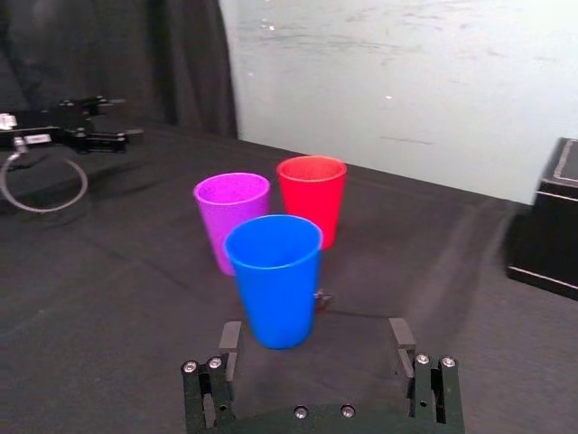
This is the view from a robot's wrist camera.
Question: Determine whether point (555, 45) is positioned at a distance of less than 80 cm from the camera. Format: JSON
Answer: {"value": true}

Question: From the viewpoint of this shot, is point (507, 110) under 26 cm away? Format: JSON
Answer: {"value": false}

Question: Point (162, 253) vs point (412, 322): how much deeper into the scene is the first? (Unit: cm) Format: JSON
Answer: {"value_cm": 9.1}

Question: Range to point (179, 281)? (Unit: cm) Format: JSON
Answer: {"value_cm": 32.7}

